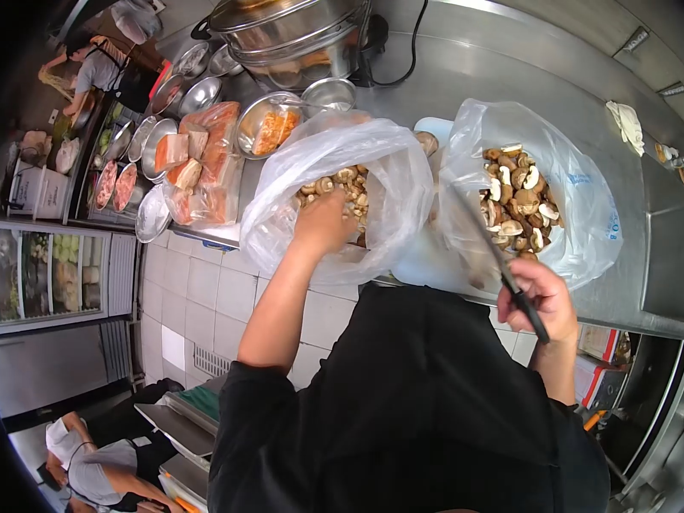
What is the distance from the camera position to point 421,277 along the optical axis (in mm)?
452

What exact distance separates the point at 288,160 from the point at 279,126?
0.792 ft

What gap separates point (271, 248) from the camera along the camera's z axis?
0.439m

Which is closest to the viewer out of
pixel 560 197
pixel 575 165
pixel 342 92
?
pixel 575 165

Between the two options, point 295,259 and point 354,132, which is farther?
point 295,259

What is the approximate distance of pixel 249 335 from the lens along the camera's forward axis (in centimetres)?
35.8

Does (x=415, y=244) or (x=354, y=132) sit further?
(x=415, y=244)

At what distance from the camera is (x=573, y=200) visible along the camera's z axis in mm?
276

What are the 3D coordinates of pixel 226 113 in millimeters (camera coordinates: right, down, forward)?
(-279, -330, 503)

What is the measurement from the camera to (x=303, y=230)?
0.392 metres

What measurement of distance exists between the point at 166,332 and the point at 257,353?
208.6 cm

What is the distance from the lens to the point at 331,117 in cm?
41.3

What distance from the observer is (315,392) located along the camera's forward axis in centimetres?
25.3

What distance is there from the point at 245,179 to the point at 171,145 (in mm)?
215

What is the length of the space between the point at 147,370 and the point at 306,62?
278.9cm

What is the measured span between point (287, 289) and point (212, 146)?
1.212 ft

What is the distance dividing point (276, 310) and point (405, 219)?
23.4cm

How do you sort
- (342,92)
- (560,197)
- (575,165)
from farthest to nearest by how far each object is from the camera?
(342,92), (560,197), (575,165)

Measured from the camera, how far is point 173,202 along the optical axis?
1.613 feet

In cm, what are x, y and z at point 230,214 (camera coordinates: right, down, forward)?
(-25.4, -9.5, 55.4)

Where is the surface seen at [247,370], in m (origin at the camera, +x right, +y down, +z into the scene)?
(-0.144, 0.166, 0.344)

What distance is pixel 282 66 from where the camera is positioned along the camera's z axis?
0.445 metres
